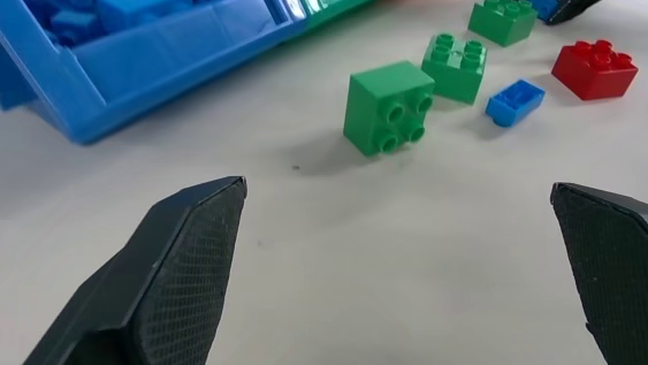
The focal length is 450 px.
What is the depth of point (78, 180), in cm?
16.6
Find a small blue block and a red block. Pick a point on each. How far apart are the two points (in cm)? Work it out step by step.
Small blue block: pixel (518, 100), depth: about 23.0 cm
Red block: pixel (596, 73), depth: about 24.6 cm
Offset across the image: about 5.2 cm
Depth offset = 24.6 - 23.0 = 1.6 cm
Straight-line distance = sqrt(offset across the image^2 + depth offset^2) = sqrt(5.2^2 + 1.6^2) = 5.4 cm
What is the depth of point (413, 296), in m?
0.144
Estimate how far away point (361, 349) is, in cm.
12.8
